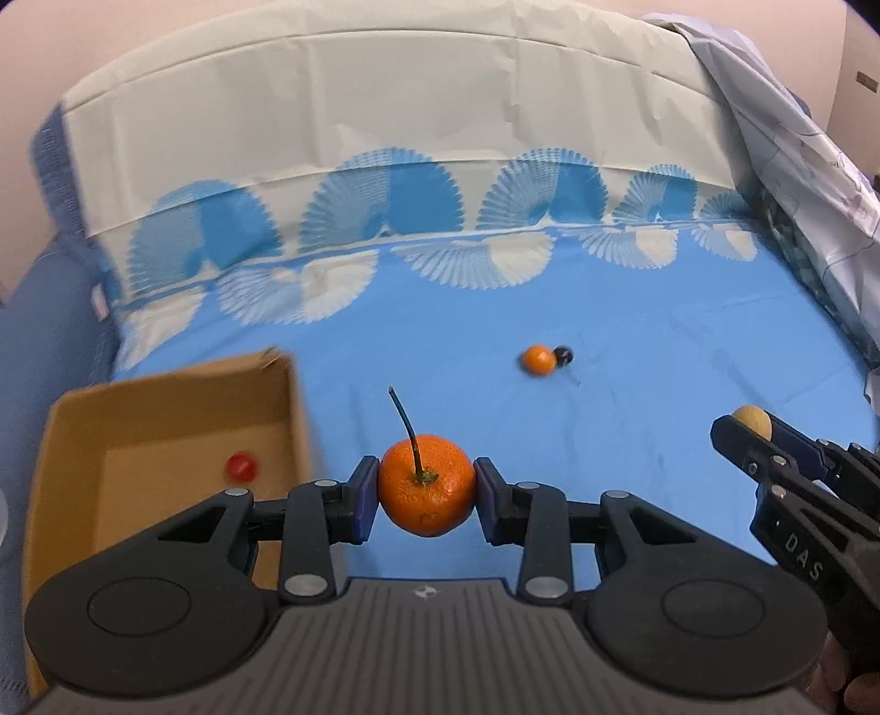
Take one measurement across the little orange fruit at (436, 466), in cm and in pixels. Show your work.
Physical span ≈ 3.1 cm
Opposite edges: (382, 459), (474, 471)
Span in the image = √((474 - 382)² + (471 - 459)²) = 93 px
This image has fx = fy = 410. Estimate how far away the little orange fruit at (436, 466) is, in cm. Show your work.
Depth = focal length · physical span / span in the image = 410 · 3.1 / 93 = 13.7 cm
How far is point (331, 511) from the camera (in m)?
0.097
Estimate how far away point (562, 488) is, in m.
0.396
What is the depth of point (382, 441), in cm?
43.3
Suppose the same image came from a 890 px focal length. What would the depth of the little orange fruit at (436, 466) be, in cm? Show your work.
Depth = focal length · physical span / span in the image = 890 · 3.1 / 93 = 29.7 cm
